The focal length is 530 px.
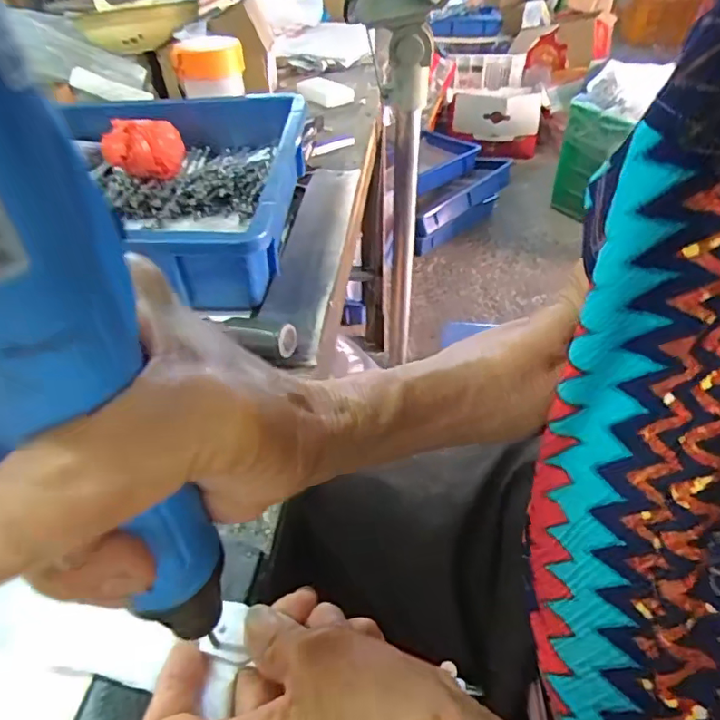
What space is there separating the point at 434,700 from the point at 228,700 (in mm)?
93

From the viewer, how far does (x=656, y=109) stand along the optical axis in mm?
167

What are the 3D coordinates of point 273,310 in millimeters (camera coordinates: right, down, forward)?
(-67, -38, 412)

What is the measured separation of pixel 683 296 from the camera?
18.8 cm

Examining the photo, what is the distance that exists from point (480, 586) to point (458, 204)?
1.596 meters

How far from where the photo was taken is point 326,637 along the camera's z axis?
0.178 meters

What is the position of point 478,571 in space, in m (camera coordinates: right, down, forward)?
(0.077, 0.138, 0.346)

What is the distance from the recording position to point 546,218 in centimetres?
194.2

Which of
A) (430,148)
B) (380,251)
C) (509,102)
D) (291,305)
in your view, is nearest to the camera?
(291,305)

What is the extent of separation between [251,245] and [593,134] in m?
1.684

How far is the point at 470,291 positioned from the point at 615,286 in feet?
4.848

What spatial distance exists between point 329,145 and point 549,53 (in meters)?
2.305

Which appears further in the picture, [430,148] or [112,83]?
[430,148]

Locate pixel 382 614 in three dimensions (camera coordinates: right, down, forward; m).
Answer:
(0.015, 0.167, 0.347)

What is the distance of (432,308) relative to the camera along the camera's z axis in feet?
5.131

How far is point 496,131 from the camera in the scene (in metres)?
2.415

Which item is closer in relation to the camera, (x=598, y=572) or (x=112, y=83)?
(x=598, y=572)

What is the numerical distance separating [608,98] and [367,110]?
4.353ft

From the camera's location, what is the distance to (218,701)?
0.679 ft

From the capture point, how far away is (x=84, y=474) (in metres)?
0.095

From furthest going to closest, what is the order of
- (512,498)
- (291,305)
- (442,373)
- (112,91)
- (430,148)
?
(430,148)
(112,91)
(291,305)
(512,498)
(442,373)

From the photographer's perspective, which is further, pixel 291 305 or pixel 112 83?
pixel 112 83

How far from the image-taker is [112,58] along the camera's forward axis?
0.829 m
